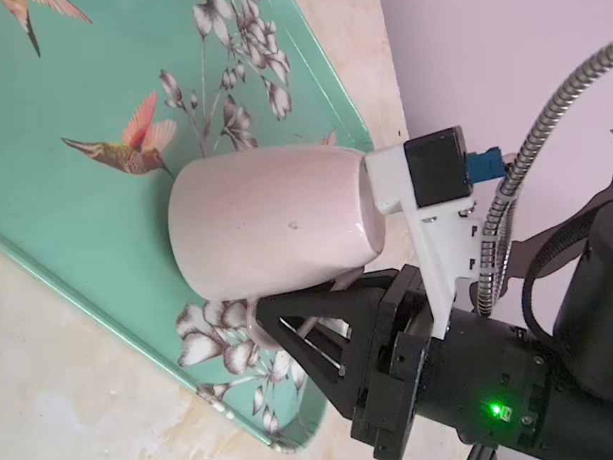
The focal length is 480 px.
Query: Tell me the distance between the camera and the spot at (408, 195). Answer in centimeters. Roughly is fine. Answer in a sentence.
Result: It's about 23 cm away.
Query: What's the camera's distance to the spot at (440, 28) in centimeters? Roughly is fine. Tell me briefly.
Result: Looks like 67 cm.
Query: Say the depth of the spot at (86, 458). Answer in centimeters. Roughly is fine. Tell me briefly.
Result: Roughly 22 cm from the viewpoint.
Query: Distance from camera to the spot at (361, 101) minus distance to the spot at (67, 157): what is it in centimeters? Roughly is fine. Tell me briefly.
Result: Looks like 30 cm.
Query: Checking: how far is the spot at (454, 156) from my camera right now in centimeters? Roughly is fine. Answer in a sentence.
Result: The camera is 22 cm from the spot at (454, 156).
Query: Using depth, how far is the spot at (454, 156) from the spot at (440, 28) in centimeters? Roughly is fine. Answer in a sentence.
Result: My estimate is 53 cm.
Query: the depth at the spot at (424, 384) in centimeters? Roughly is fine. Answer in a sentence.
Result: That's 23 cm.
